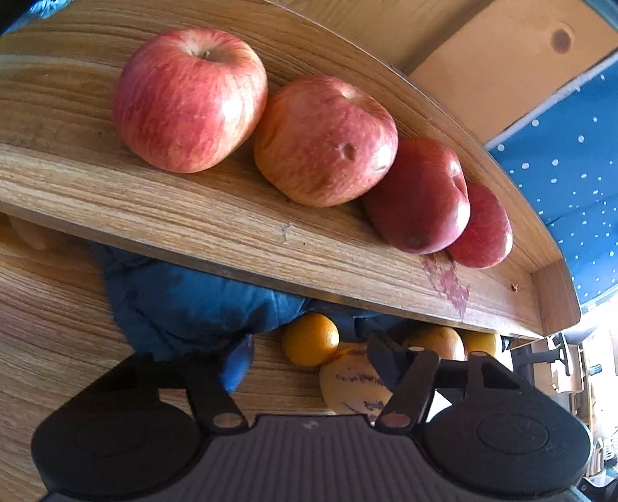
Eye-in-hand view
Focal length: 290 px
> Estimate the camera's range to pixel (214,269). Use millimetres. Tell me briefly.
In camera coordinates, pixel (214,269) has a depth of 116 mm.
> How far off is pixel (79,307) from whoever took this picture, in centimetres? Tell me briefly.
From the viewpoint of this photo, pixel (79,307) is 11.9 cm away.
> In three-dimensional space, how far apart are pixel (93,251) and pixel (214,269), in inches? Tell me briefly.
Taking depth into account, pixel (93,251) and pixel (214,269) are 3.0 in apart.
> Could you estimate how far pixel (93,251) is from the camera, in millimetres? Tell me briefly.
From the viewpoint of this photo, pixel (93,251) is 119 mm away.
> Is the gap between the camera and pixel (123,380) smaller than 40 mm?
No
